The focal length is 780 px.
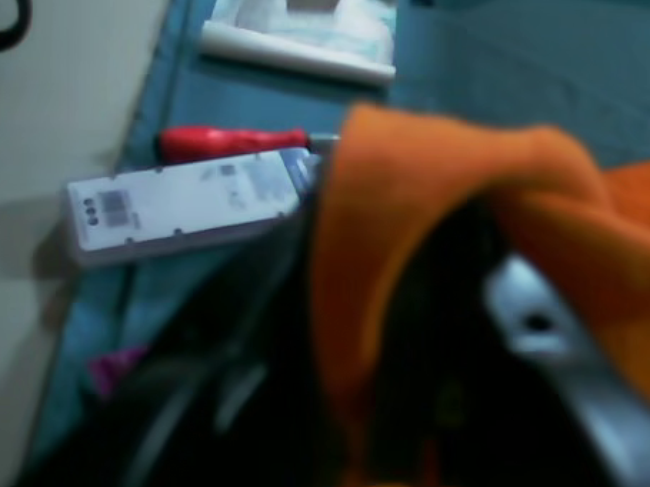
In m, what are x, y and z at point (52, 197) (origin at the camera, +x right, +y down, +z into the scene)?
(-0.138, -0.023, 0.410)

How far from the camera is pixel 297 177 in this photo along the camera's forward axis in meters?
0.416

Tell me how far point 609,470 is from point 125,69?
0.452 meters

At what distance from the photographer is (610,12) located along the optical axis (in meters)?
0.576

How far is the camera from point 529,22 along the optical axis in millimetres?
556

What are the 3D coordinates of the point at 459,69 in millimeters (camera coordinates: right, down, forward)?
(90, -115, 513)

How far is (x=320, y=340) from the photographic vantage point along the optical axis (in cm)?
9.4

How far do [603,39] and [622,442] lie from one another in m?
0.546

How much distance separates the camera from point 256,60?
19.18 inches

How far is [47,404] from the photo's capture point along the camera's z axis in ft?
1.106

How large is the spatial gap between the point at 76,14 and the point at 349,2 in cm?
17.7

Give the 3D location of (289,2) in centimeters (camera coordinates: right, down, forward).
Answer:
(-2.2, -16.2, 53.3)

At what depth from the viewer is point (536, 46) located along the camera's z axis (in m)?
0.539

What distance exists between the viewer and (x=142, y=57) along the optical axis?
0.481m

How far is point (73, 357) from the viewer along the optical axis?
0.352m
